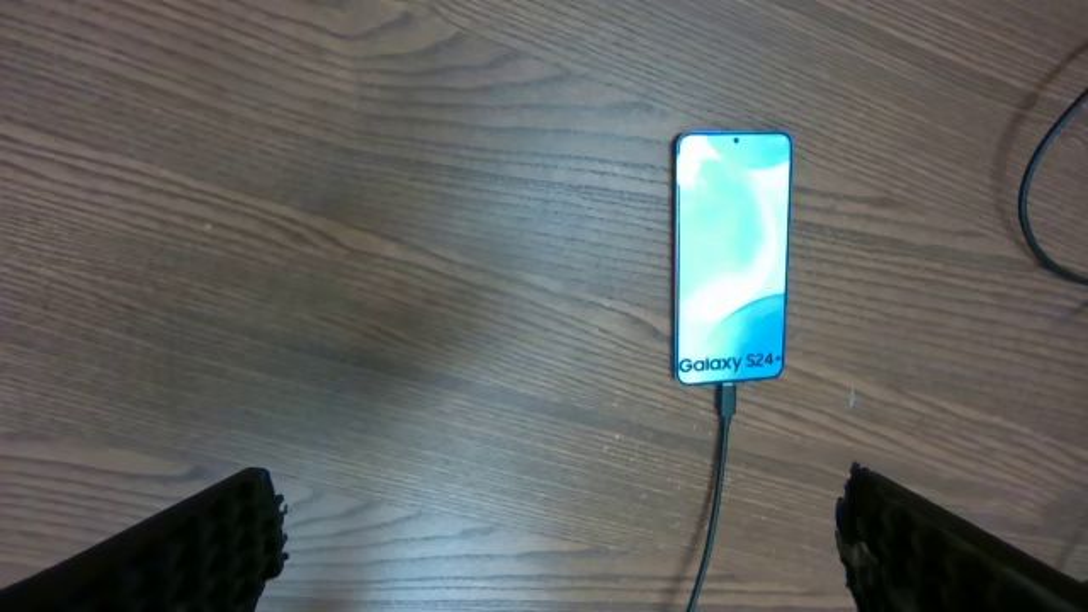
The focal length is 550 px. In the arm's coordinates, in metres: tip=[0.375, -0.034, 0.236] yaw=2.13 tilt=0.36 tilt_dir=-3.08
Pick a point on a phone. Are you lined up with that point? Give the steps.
Phone: pixel (735, 164)
Going straight down, the gripper lands at: (471, 304)
Offset right in the picture ~ 0.159 m
Offset up in the picture ~ 0.087 m
Picture right, in the arm's axes = (cos(yaw), sin(yaw)) = (cos(2.13), sin(2.13)) = (-0.531, 0.848)
Picture up, in the arm's axes = (-sin(yaw), cos(yaw)) = (-0.848, -0.531)
Move = offset right * picture right + offset up * picture up = 0.159 * (-0.531, 0.848) + 0.087 * (-0.848, -0.531) = (-0.158, 0.089) m
Goal = tip + move = (0.375, -0.034) + (-0.158, 0.089) = (0.217, 0.055) m
Distance to move = sqrt((-0.158)**2 + 0.089**2) = 0.181 m
Lined up (within 0.02 m)? 0.181 >= 0.02, so no
